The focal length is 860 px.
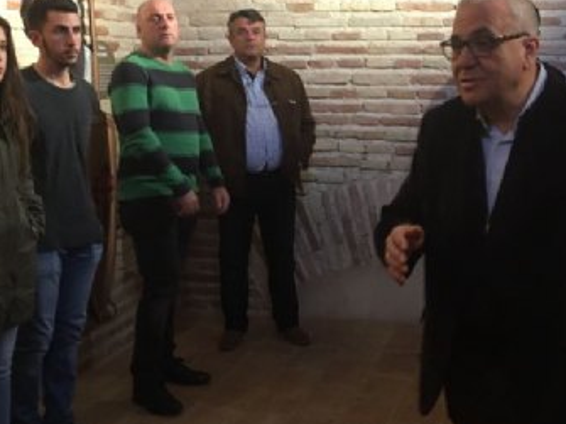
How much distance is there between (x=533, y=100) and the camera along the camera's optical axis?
209 centimetres

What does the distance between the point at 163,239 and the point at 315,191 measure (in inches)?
68.3

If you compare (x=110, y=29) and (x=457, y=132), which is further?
(x=110, y=29)

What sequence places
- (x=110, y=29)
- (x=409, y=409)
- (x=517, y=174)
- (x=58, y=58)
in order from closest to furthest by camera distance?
(x=517, y=174), (x=58, y=58), (x=409, y=409), (x=110, y=29)

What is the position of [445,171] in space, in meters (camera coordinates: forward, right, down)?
(2.20, 0.42, -0.10)

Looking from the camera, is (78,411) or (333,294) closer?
(78,411)

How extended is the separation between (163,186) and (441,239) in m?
2.00

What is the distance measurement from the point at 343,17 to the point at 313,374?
219 centimetres

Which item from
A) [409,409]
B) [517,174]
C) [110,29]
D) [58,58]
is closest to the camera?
[517,174]

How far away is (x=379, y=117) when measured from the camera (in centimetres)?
535

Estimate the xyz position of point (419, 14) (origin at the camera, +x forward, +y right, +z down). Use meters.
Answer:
(5.16, 0.83, -1.20)

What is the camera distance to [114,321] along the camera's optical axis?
499 centimetres

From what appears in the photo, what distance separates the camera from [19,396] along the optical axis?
3.53m

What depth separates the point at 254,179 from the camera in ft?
16.1

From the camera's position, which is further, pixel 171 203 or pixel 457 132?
pixel 171 203

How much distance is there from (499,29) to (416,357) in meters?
3.17

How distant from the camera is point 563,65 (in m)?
4.97

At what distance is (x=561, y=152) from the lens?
2.02 meters

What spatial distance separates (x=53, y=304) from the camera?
3470mm

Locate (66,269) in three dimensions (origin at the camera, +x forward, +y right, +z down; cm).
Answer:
(358, -87, 23)

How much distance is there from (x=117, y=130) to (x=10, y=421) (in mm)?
1413

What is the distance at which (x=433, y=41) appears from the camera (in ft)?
17.0

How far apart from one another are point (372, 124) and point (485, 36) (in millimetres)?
3367
